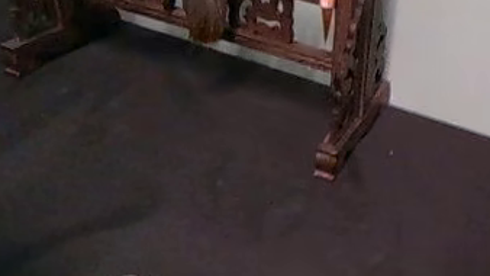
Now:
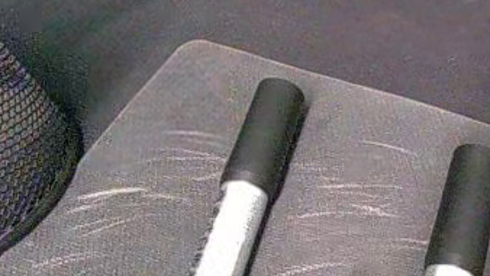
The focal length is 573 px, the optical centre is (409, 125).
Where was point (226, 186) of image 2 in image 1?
out of view
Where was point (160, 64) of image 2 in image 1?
out of view
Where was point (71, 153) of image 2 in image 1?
out of view
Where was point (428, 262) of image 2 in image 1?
out of view
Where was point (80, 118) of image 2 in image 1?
out of view
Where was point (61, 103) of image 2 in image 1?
out of view
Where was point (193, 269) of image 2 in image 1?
out of view
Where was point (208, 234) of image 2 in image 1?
out of view
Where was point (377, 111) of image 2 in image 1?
out of view
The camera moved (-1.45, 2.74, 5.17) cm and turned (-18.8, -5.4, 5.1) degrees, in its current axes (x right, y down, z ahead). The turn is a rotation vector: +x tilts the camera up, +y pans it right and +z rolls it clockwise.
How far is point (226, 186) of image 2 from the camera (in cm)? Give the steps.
Match in image 1: out of view, so can't triangulate
Depth ≈ 19.5 cm
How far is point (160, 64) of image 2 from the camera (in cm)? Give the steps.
Match in image 1: out of view, so can't triangulate
Depth ≈ 25.1 cm
